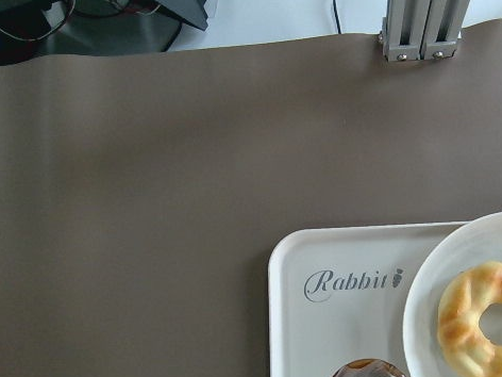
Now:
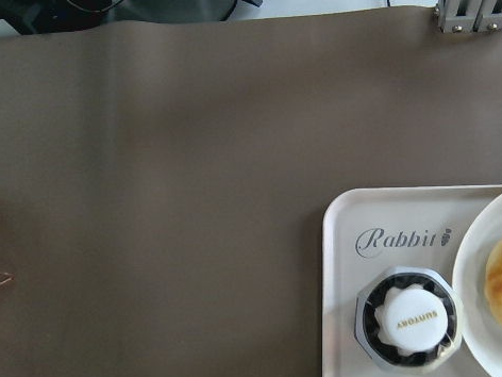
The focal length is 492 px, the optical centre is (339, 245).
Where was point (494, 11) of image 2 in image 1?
[437, 39]
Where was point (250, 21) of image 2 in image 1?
[188, 52]
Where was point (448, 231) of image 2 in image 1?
[399, 272]
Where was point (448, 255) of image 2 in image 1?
[399, 297]
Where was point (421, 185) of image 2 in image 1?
[370, 224]
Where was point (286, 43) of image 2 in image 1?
[226, 76]
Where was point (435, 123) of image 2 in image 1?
[383, 157]
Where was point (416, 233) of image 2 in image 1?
[366, 275]
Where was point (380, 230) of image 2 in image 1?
[329, 272]
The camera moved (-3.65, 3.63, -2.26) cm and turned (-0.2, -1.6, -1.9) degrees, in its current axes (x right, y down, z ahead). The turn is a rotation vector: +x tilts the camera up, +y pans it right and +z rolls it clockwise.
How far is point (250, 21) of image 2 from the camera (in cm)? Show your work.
Match in image 1: (188, 52)
Lens distortion: small
Corrected for the turn = (188, 52) rotated by (0.2, 1.6, 1.9) degrees = (209, 47)
Parallax in x = 209 − 250 = -41 px
Pixels from centre = 209 − 339 = -130 px
Depth = (focal length × move right − pixels from centre × move ahead) / parallax = (492 × (-3.65) − (-130) × (-2.26)) / (-41) = (-1795.8 − 293.8) / (-41) = -2089.6 / (-41) = 51.0 cm
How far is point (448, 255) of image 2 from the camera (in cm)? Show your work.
Match in image 1: (399, 297)
Lens distortion: small
Corrected for the turn = (399, 297) rotated by (0.2, 1.6, 1.9) degrees = (411, 298)
Parallax in y = 298 − 255 = 43 px
Pixels from centre = 298 − 245 = 53 px
Depth = (focal length × move down − pixels from centre × move ahead) / parallax = (492 × 3.63 − 53 × (-2.26)) / 43 = (1785.96 − (-119.78)) / 43 = 1905.74 / 43 = 44.3 cm
